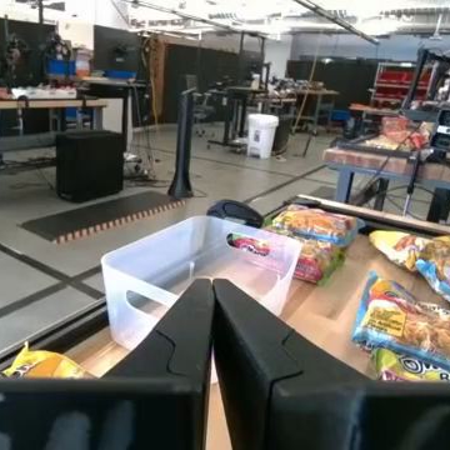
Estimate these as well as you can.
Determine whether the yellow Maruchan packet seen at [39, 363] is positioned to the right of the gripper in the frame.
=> Nope
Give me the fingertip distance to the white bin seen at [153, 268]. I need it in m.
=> About 0.352m.
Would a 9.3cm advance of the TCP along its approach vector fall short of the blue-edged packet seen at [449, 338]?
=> Yep
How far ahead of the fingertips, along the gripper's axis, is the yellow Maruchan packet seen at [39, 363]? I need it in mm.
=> About 148mm.
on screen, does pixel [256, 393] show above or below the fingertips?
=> Pixel [256, 393] appears below the fingertips in the photo.
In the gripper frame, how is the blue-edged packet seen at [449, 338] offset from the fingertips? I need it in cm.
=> It's 23.1cm right, 15.9cm down and 20.8cm forward in the gripper's frame.
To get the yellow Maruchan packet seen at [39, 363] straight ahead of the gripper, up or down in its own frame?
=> It's down in the gripper's frame.
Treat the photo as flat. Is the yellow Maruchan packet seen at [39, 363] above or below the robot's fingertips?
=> In the photo, the yellow Maruchan packet seen at [39, 363] is below the robot's fingertips.
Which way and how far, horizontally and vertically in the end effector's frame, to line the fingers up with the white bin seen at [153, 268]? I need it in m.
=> The in-plane displacement from the gripper axis to the white bin seen at [153, 268] amounts to 0.040m left and 0.143m down.
